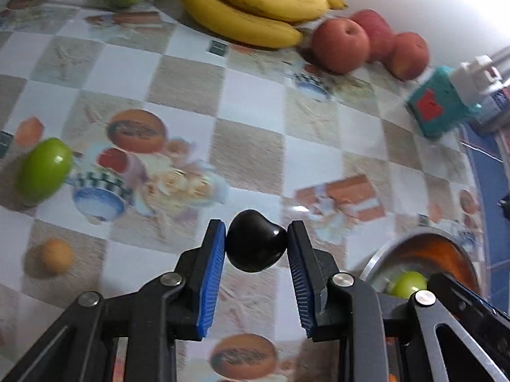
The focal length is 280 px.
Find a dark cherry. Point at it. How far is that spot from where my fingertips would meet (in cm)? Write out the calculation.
Where the fingertips would meet: pixel (252, 226), depth: about 13.1 cm
Dark cherry: pixel (255, 247), depth: about 12.2 cm
Ahead = object depth - fingertip depth = 12.2 - 13.1 = -0.9 cm
Right of the fingertips: about 0.1 cm
Down from the fingertips: about 0.8 cm
Distance = sqrt(ahead^2 + right^2 + down^2) = sqrt((-0.9)^2 + 0.1^2 + 0.8^2) = 1.2 cm
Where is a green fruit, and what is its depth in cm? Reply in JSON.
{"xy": [43, 170], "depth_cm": 15.3}
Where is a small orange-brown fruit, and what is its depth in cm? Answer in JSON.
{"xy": [54, 256], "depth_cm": 14.1}
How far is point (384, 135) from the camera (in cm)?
31.6
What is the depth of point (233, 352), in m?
0.169
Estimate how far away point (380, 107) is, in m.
0.339
